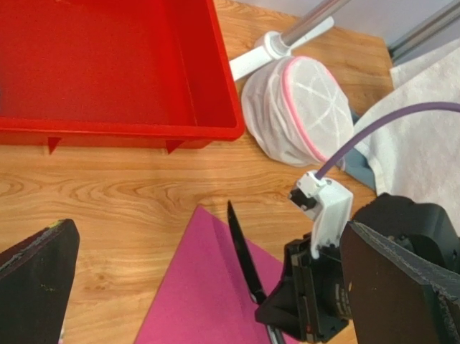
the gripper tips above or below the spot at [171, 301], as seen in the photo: Above.
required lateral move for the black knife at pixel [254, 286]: Right.
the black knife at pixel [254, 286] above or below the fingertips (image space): Below.
